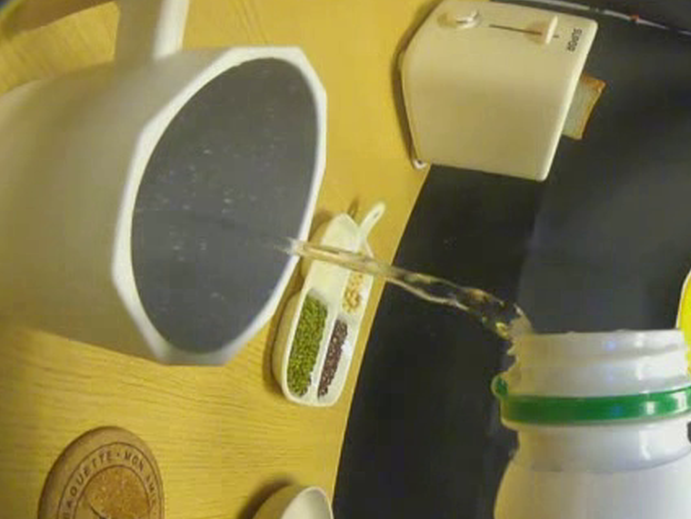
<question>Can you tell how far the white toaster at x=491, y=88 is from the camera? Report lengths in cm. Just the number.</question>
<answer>47.7</answer>
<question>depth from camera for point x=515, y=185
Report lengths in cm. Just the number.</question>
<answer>90.5</answer>
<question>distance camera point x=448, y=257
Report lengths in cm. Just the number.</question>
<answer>87.0</answer>
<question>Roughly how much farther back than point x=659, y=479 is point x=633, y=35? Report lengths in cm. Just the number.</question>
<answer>95.9</answer>
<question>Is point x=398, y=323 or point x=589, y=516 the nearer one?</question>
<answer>point x=589, y=516</answer>
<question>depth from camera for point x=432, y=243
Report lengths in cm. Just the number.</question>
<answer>88.3</answer>
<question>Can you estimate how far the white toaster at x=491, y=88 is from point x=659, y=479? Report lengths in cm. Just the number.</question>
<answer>46.9</answer>
